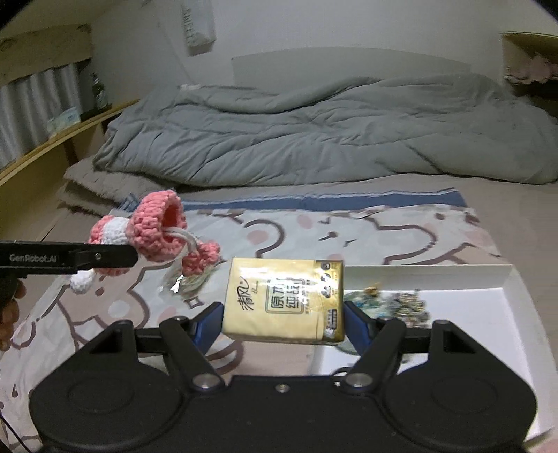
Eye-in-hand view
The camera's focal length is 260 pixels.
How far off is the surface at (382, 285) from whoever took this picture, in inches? About 14.6 inches
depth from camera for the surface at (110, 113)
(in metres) About 0.910 metres
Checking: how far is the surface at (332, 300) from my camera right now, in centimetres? About 13.0 centimetres
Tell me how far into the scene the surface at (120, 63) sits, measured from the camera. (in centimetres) About 97.0 centimetres
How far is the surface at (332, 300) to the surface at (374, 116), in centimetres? About 81.9 centimetres
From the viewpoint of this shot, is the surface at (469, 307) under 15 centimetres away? No
